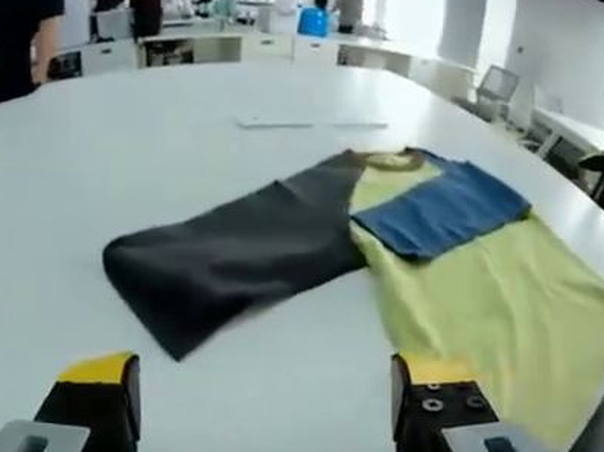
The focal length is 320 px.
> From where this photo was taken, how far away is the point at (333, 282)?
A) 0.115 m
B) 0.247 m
B) 0.247 m
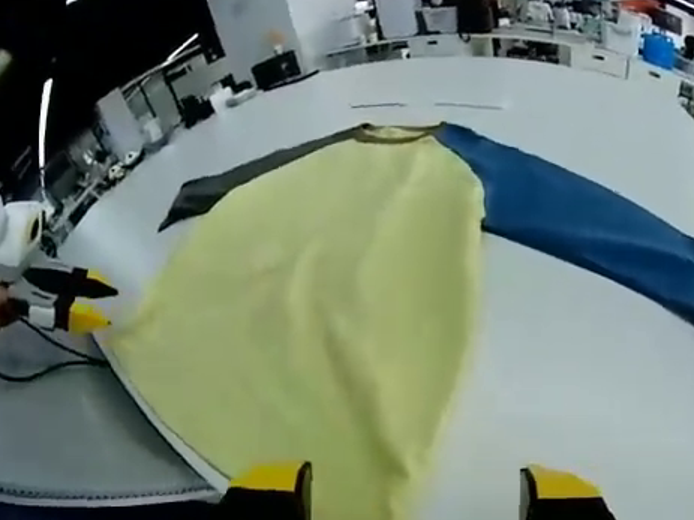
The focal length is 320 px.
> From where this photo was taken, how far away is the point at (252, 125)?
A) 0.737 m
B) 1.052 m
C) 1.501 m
A) 0.737 m
